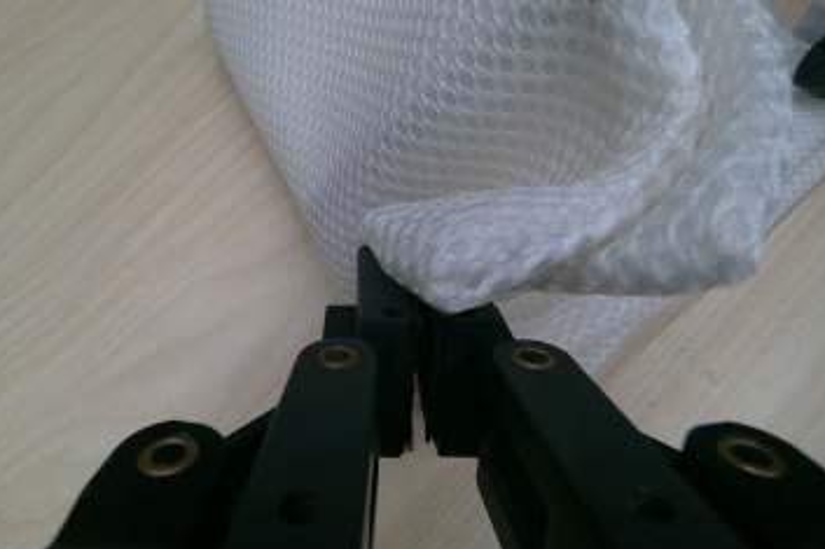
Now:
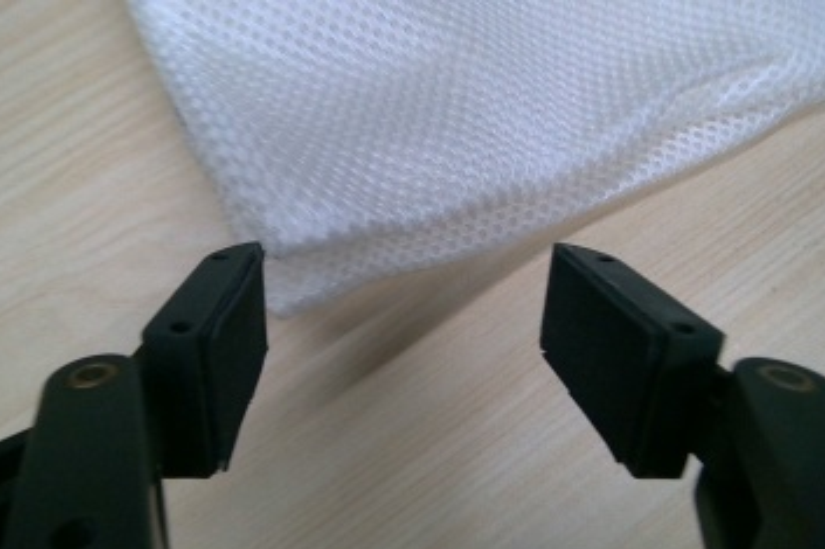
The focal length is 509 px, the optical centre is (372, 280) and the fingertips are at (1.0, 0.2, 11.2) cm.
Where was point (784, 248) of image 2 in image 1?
[654, 360]
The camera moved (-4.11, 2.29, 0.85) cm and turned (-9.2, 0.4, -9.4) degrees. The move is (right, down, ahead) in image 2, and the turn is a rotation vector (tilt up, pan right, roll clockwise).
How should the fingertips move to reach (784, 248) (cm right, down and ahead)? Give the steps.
Match in image 1: (654, 360)
Lens distortion: small
Corrected for the turn = (654, 360) rotated by (9.2, -0.4, 9.4) degrees = (634, 321)
Disparity in x = 634 − 784 = -150 px
Pixels from centre = 634 − 372 = 262 px
Depth = (focal length × move right − pixels from centre × move ahead) ÷ disparity = (509 × (-4.11) − 262 × 0.85) ÷ (-150) = (-2091.99 − 222.7) ÷ (-150) = -2314.69 ÷ (-150) = 15.4 cm
Right of the camera = (x − centre x) × depth ÷ focal length = (784 − 372) × 15.4 ÷ 509 = 12.5 cm
Down from the camera = (y − centre y) × depth ÷ focal length = (248 − 280) × 15.4 ÷ 509 = -1.0 cm
From the fingertips = (right, down, depth) − fingertips = (12.5, -1.0, 15.4) − (1.0, 0.2, 11.2) = (11.5, -1.2, 4.2) cm
Between the fingers? no
